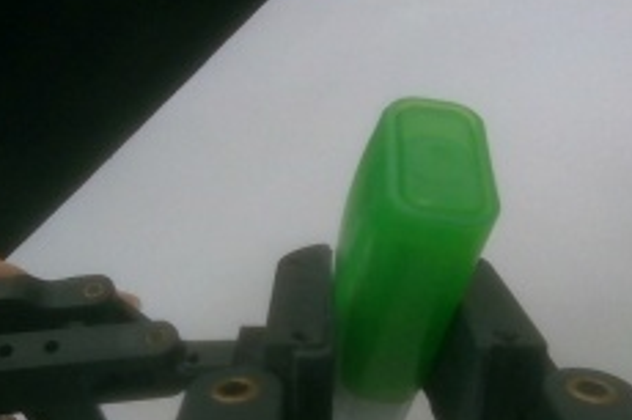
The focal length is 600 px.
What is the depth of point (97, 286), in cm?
14.4
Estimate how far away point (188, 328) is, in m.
0.288
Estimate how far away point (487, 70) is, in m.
0.307
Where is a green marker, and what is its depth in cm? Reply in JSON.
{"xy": [424, 196], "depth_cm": 7.3}
